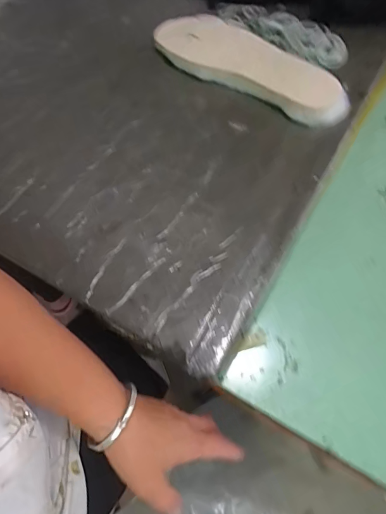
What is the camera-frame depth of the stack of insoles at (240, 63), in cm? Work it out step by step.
Opposite edges: (158, 25), (350, 110)
True span across the line of sight ≈ 27.6 cm
Span in pixels = √((350 - 158)² + (110 - 25)²) = 210 px
Focal length ≈ 380 px
Depth = focal length · true span / span in pixels = 380 · 27.6 / 210 = 49.9 cm
